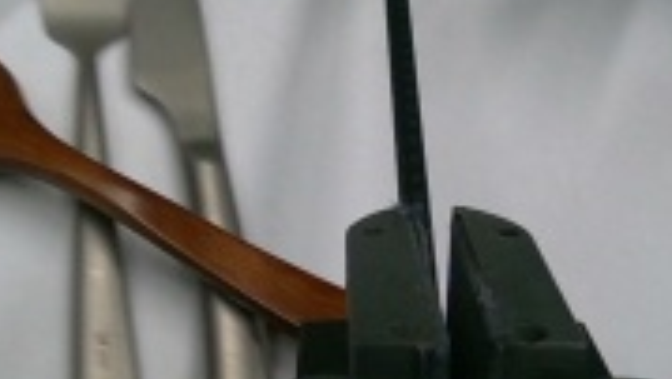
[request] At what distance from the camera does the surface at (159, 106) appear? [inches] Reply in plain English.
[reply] The surface at (159, 106) sits 8.5 in from the camera.
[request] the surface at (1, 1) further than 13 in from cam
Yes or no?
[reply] No.
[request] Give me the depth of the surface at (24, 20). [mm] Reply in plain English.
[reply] The distance from the camera to the surface at (24, 20) is 234 mm.
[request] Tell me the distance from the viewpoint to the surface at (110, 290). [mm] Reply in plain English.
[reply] From the lens, the surface at (110, 290) is about 174 mm away.
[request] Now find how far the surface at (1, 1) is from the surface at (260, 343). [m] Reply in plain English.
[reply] A straight line from the surface at (260, 343) to the surface at (1, 1) would be 0.135 m long.
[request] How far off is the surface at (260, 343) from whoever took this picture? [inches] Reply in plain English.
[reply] The depth of the surface at (260, 343) is 6.6 in.
